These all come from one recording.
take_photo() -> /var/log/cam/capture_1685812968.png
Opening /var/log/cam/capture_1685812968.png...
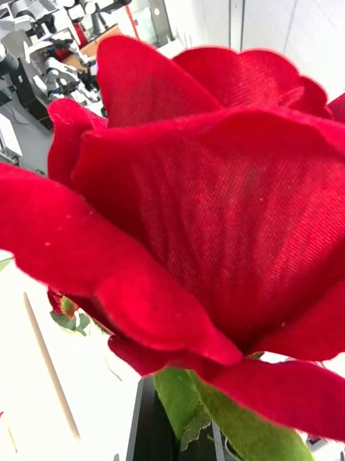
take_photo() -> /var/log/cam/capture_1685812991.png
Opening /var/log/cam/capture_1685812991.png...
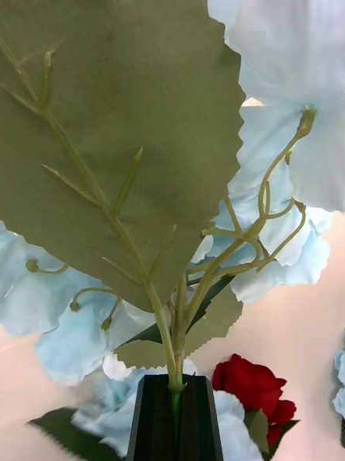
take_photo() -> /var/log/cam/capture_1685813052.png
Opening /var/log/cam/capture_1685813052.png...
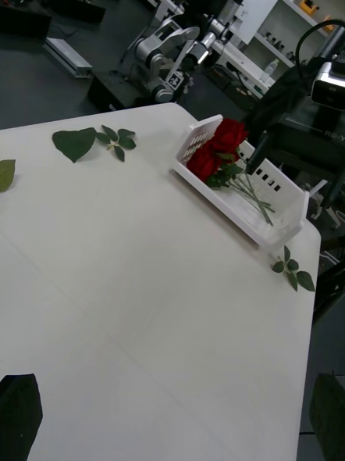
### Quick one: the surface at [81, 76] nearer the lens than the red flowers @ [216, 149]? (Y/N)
N.

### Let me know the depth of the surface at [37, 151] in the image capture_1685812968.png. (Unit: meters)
3.06 metres.

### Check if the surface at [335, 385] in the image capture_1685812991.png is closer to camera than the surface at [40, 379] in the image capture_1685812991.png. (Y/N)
N.

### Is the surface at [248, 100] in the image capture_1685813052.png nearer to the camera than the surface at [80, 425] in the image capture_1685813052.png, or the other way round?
The surface at [80, 425] in the image capture_1685813052.png.

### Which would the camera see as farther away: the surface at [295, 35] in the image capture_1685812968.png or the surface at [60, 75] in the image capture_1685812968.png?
The surface at [60, 75] in the image capture_1685812968.png.

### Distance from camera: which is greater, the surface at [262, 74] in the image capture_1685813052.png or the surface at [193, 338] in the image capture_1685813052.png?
The surface at [262, 74] in the image capture_1685813052.png.

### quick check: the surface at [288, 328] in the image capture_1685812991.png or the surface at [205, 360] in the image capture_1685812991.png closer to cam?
The surface at [205, 360] in the image capture_1685812991.png.

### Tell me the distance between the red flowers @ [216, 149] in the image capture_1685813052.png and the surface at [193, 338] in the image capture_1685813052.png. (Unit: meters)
0.51 metres.

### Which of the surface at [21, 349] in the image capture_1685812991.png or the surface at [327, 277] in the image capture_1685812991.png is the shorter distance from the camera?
The surface at [21, 349] in the image capture_1685812991.png.

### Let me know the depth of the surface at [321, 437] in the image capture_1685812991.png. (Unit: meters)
0.41 metres.

